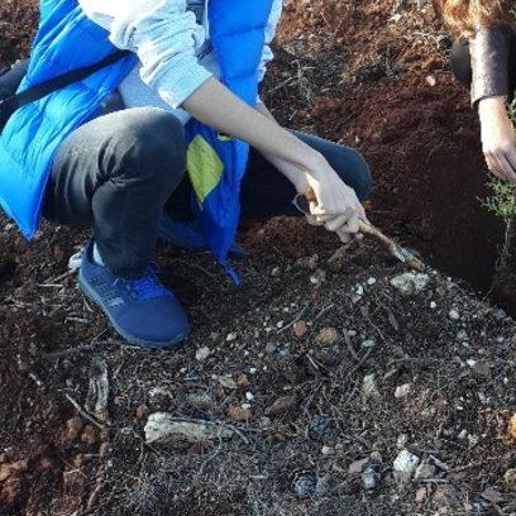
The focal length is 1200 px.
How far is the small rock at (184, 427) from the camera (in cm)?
275.0
